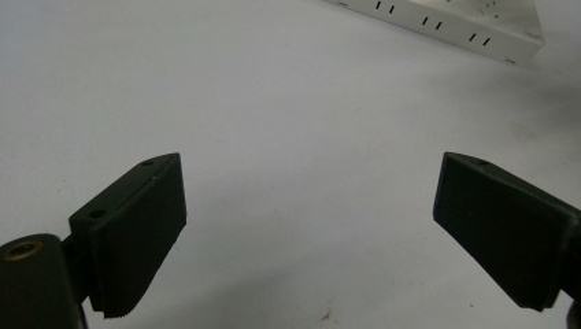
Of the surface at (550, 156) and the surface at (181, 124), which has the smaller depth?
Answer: Looks like the surface at (181, 124).
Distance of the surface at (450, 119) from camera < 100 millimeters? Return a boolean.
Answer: False
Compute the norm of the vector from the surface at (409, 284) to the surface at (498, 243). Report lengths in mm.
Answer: Roughly 83 millimeters.
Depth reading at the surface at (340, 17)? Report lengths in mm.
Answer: 265 millimeters, roughly.
